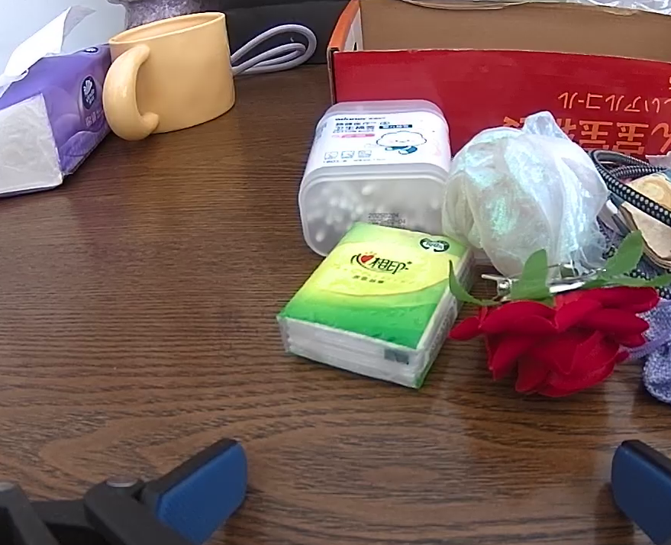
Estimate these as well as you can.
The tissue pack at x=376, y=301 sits 18.6cm from the camera.
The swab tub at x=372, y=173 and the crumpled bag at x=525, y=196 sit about 6.5cm from each other.
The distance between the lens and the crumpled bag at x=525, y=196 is 18.4cm.
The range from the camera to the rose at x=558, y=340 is 14.6cm.
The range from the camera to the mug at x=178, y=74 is 39.6cm.
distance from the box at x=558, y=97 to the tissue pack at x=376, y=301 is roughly 17.2cm
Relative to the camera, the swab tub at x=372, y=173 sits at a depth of 22.5cm.
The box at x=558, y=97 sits 27.7cm from the camera.
